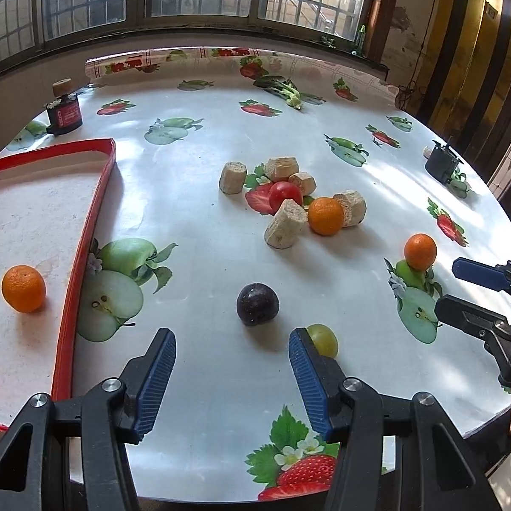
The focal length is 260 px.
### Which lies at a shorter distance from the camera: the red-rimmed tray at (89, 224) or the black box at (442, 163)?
The red-rimmed tray

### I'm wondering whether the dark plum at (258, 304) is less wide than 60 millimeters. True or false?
True

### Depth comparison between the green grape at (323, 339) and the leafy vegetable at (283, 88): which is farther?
The leafy vegetable

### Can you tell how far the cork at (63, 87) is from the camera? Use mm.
274 millimeters

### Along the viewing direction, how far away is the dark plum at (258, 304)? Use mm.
163 millimeters

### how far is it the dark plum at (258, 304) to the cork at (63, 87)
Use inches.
17 inches

